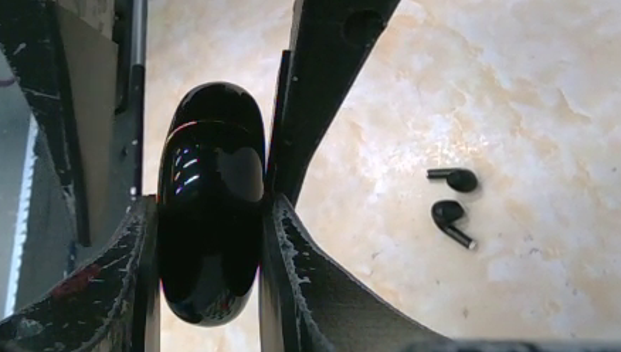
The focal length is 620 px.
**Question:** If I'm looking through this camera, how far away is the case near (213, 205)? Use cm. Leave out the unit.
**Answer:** 12.2

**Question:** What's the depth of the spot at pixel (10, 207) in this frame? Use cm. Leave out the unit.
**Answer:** 53.1

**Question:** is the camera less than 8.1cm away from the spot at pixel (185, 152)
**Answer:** No.

